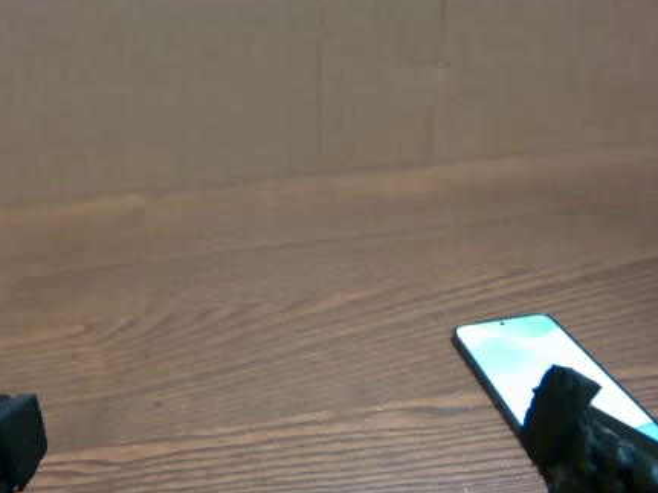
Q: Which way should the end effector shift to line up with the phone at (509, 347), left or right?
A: Looks like right.
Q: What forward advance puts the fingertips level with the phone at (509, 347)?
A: 202 millimeters.
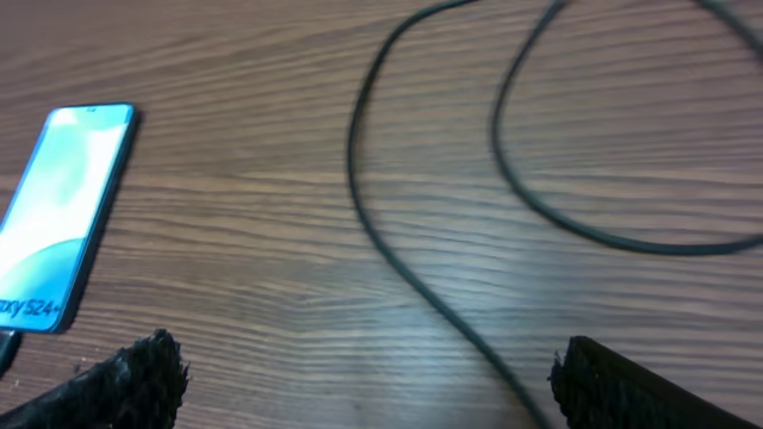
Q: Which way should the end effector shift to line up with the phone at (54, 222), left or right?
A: Looks like left.
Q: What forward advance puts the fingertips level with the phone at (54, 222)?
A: 151 millimeters.
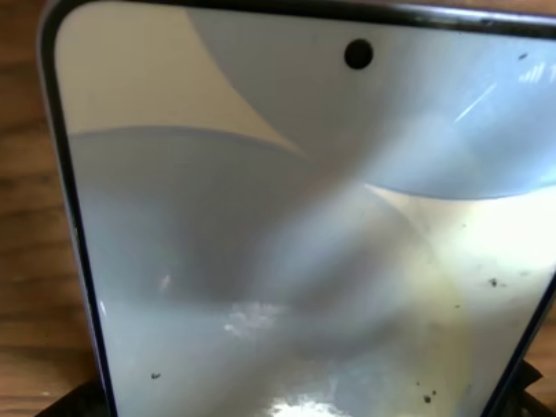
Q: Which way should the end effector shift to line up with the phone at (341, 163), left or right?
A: Looks like right.
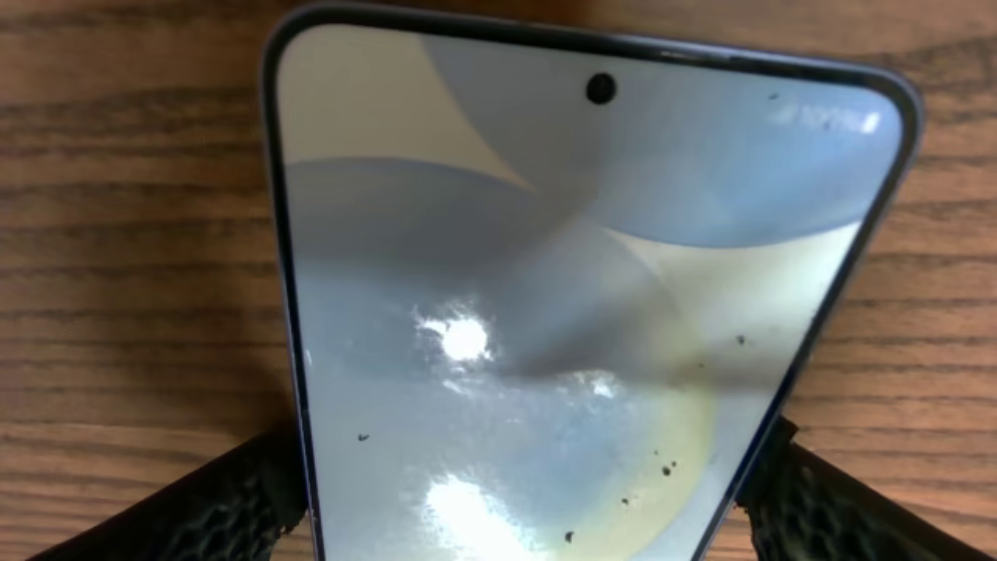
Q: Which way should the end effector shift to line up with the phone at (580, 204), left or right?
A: Looks like right.
